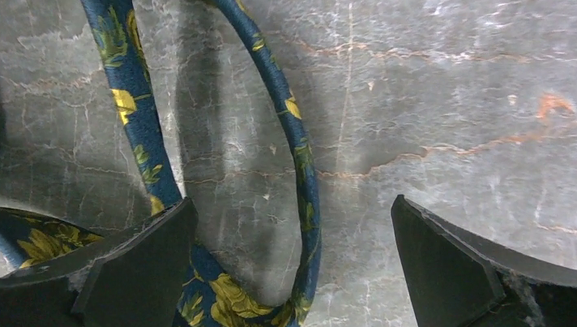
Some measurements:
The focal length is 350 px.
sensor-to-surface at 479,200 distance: 7.0 in
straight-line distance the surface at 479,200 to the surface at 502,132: 1.4 in
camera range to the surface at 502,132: 6.9 in
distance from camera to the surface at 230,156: 6.9 in
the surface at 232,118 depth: 6.8 in
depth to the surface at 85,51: 6.7 in
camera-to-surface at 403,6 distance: 6.7 in
